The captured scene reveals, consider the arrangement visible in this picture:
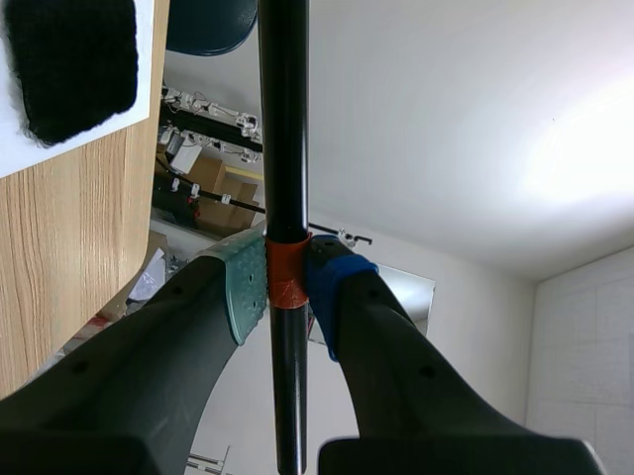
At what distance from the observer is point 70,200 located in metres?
0.372

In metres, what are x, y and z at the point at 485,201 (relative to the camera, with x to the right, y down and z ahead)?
(0.819, -0.170, 1.942)

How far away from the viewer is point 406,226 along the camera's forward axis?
2.399 metres

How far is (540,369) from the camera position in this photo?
232.5cm

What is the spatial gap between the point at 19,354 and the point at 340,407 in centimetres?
212.1

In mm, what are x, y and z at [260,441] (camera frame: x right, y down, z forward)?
(-347, 1143, 2124)

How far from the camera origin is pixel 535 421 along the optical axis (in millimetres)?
2241

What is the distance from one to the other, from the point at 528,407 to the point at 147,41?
2.745 meters

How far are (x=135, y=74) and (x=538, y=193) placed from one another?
6.184ft

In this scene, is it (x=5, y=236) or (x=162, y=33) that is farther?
(x=162, y=33)

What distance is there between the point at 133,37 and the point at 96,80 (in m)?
0.042

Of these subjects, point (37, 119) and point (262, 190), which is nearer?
point (37, 119)

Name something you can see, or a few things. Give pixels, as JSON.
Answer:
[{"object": "rod", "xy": [284, 148]}]

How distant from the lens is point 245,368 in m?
2.226

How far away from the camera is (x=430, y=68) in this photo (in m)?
1.336

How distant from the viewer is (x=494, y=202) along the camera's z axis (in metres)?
1.920

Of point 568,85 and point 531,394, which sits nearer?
point 568,85

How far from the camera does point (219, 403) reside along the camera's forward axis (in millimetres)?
2147
